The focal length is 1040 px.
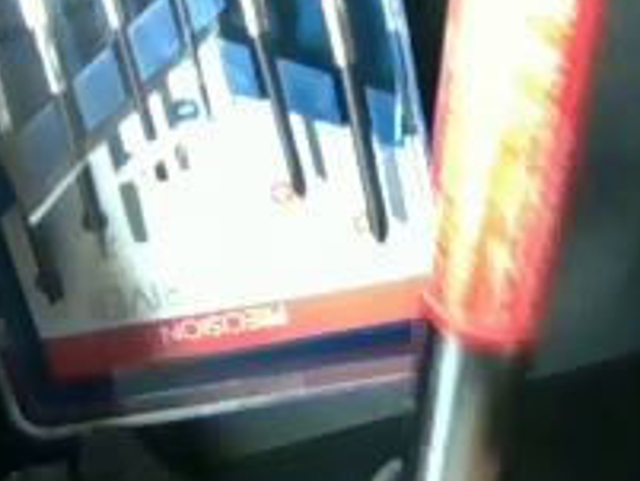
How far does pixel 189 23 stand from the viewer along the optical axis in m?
0.14

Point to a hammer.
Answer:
[514,151]

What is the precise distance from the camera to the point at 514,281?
0.287 feet

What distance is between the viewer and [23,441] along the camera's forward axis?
171mm

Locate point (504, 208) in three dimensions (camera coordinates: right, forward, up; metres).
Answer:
(0.015, 0.086, 0.003)

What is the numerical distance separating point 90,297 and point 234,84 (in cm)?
4.2

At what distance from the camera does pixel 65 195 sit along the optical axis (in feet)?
0.51

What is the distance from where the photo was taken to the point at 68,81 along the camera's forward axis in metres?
0.15

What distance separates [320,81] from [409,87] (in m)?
0.01

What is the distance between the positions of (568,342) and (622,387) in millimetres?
11

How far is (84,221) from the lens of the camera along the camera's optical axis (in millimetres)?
157

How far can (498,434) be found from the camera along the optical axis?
0.09 metres

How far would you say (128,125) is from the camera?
151 mm

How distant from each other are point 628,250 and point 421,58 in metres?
0.04

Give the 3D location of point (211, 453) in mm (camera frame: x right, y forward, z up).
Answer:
(-18, 177, -36)
